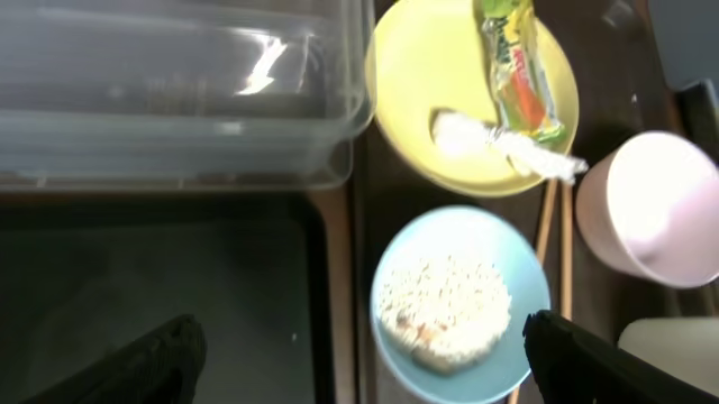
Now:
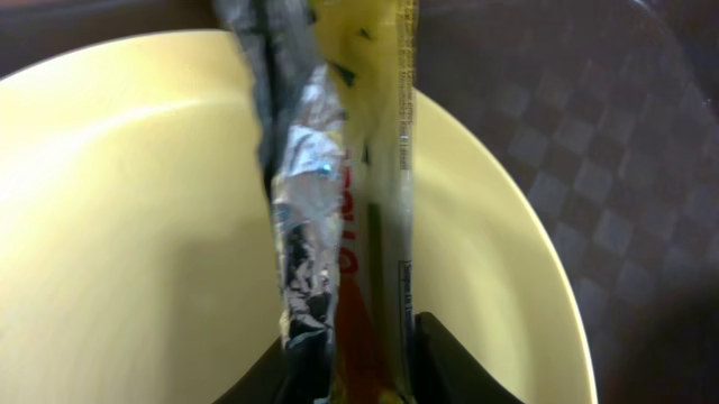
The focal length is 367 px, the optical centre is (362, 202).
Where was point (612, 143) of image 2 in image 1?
[595, 71]
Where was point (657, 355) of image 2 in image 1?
[594, 139]
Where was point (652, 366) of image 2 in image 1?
[592, 141]
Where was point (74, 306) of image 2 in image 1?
[423, 64]
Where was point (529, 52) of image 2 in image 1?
[573, 32]
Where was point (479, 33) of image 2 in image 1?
[556, 20]
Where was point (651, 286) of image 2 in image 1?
[597, 119]
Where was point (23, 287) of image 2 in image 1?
[410, 53]
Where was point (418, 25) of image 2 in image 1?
[536, 11]
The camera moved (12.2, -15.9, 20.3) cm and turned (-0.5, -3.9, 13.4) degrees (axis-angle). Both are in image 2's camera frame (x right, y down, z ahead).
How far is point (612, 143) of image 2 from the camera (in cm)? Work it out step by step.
Match in image 1: (595, 71)
Lens distortion: small
Without the rotation = (595, 71) rotated by (0.5, 3.9, -13.4) degrees = (593, 6)
Shift in y = 6 − 143 = -137 px
Pixels from centre = 6 − 202 = -196 px
Depth = (focal length × move down − pixels from centre × move ahead) ÷ shift = (367 × (-15.9) − (-196) × 20.3) ÷ (-137) = (-5835.3 − (-3978.8)) ÷ (-137) = -1856.5 ÷ (-137) = 13.6 cm
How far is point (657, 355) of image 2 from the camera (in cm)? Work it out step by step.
Match in image 1: (594, 139)
Lens distortion: small
Without the rotation = (594, 139) rotated by (0.5, 3.9, -13.4) degrees = (608, 75)
Shift in y = 75 − 355 = -280 px
Pixels from centre = 75 − 202 = -127 px
Depth = (focal length × move down − pixels from centre × move ahead) ÷ shift = (367 × (-15.9) − (-127) × 20.3) ÷ (-280) = (-5835.3 − (-2578.1)) ÷ (-280) = -3257.2 ÷ (-280) = 11.6 cm
